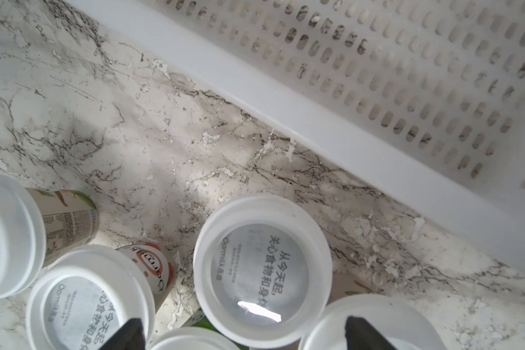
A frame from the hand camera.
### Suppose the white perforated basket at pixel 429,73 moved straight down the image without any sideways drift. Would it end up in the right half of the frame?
yes

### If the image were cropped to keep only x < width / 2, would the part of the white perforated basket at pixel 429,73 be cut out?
yes

